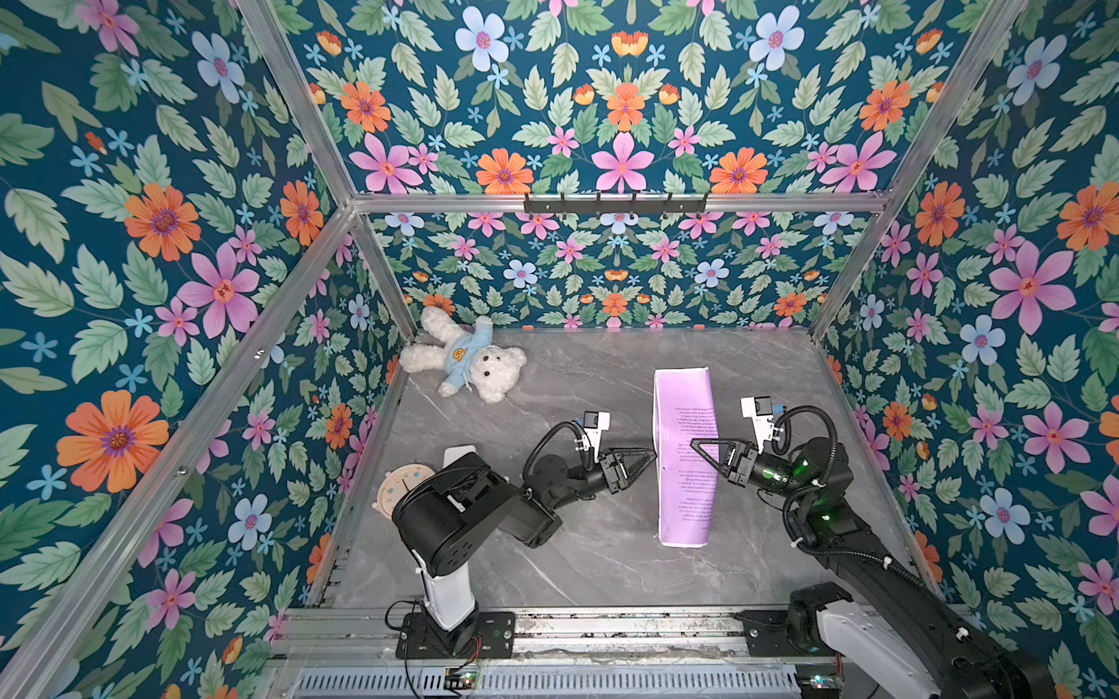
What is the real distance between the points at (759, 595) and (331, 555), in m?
0.859
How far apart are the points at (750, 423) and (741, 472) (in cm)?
8.1
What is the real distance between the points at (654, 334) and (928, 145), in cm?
70.6
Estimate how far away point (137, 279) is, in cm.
53.3
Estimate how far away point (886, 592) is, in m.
0.510
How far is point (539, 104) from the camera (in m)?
0.801
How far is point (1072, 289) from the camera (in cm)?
60.7
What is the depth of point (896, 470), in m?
0.963
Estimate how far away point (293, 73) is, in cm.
75.2
